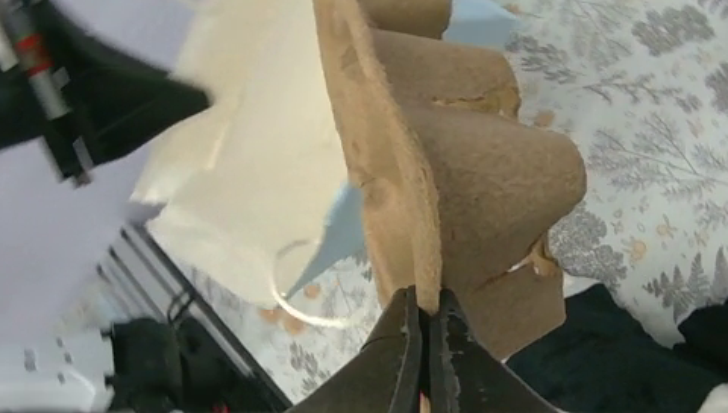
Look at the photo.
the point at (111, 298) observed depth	91 cm
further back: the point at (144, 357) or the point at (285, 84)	The point at (144, 357)
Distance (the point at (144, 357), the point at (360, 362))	59 cm
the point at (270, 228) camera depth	44 cm
